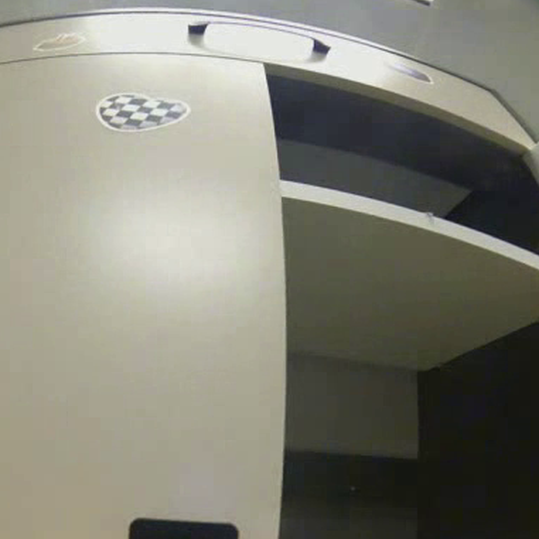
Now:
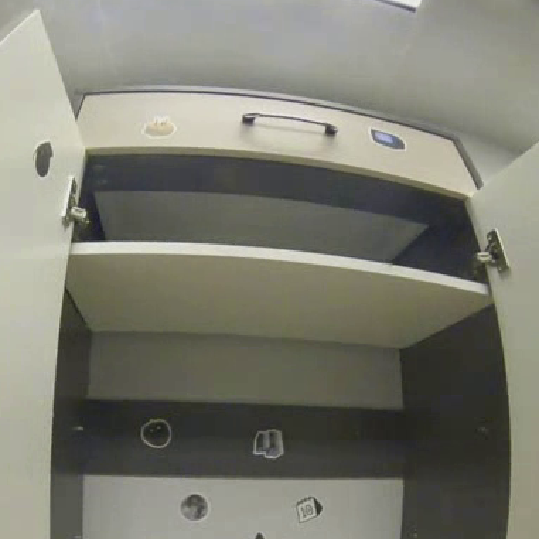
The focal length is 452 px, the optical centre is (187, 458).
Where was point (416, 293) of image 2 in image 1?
[478, 273]
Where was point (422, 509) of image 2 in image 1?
out of view
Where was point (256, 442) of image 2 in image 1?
hidden
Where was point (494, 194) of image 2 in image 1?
out of view
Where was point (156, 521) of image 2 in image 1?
out of view
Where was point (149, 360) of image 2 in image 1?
hidden
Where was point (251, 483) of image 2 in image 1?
out of view
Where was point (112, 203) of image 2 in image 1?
hidden
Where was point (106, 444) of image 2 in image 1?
out of view
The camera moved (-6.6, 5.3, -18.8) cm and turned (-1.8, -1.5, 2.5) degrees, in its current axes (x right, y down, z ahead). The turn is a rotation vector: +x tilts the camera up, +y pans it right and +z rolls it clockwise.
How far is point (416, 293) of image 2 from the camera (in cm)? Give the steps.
Match in image 1: (478, 273)
Lens distortion: too large to triangulate
Depth by eye: about 40.0 cm
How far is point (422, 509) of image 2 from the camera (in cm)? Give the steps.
Match in image 1: out of view, so can't triangulate
Depth by eye: about 55.0 cm
